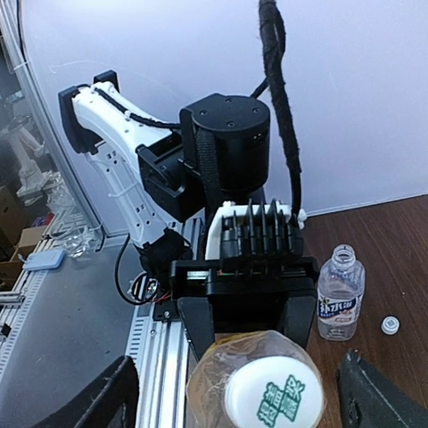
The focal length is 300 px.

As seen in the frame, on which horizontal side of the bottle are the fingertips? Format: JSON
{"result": "left"}
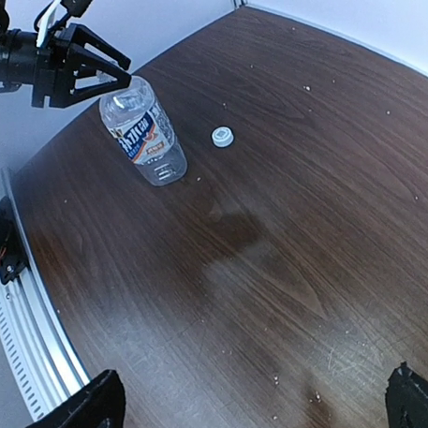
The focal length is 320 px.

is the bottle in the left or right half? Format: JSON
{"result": "left"}
